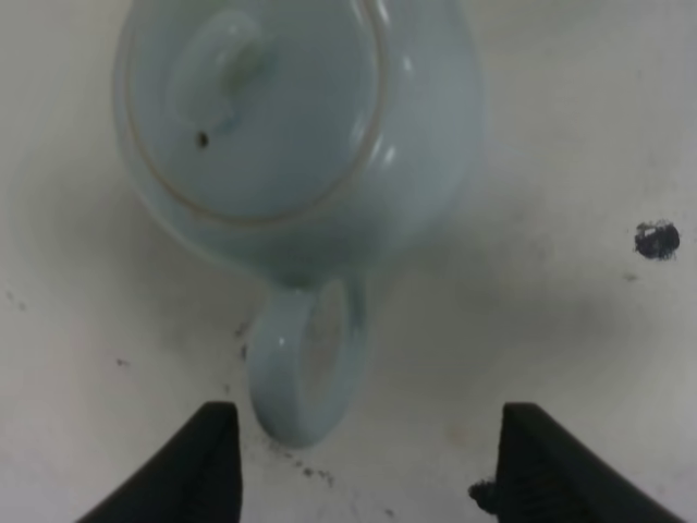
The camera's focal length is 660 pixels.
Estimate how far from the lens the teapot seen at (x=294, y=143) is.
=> 0.11m.
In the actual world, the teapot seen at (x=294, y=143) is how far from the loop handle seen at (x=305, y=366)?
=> 0.10m.
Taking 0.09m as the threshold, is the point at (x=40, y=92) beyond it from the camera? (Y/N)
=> Y.
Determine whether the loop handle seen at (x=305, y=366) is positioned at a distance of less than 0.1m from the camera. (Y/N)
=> N.
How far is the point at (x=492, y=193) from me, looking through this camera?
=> 0.17m.
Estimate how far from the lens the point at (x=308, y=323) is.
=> 0.19m.
